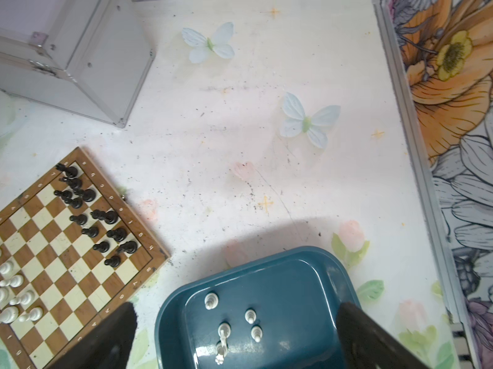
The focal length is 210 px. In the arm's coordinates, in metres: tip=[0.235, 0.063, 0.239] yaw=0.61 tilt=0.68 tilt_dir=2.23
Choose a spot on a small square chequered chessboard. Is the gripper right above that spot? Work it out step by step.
Small square chequered chessboard: pixel (80, 288)
Going straight down, the gripper lands at: (239, 268)
Offset right in the picture ≈ -0.235 m
Offset up in the picture ≈ -0.034 m
Picture right, in the arm's axes = (cos(yaw), sin(yaw)) = (cos(0.61), sin(0.61)) = (0.820, 0.573)
Picture up, in the arm's axes = (-sin(yaw), cos(yaw)) = (-0.573, 0.820)
Move = offset right × picture right + offset up × picture up = -0.235 × (0.820, 0.573) + (-0.034) × (-0.573, 0.820) = (-0.173, -0.163) m
Target = tip + move = (0.235, 0.063) + (-0.173, -0.163) = (0.062, -0.100) m
Distance to move = √((-0.173)² + (-0.163)²) = 0.238 m
Lined up (within 0.02 m)? 0.238 ≥ 0.02, so no
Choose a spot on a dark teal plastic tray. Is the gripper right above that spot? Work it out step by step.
Dark teal plastic tray: pixel (294, 286)
Going straight down, the gripper lands at: (239, 268)
Offset right in the picture ≈ 0.082 m
Offset up in the picture ≈ -0.031 m
Picture right, in the arm's axes = (cos(yaw), sin(yaw)) = (cos(0.61), sin(0.61)) = (0.820, 0.573)
Picture up, in the arm's axes = (-sin(yaw), cos(yaw)) = (-0.573, 0.820)
Move = offset right × picture right + offset up × picture up = 0.082 × (0.820, 0.573) + (-0.031) × (-0.573, 0.820) = (0.085, 0.022) m
Target = tip + move = (0.235, 0.063) + (0.085, 0.022) = (0.320, 0.085) m
Distance to move = √(0.085² + 0.022²) = 0.088 m
Lined up (within 0.02 m)? 0.088 ≥ 0.02, so no
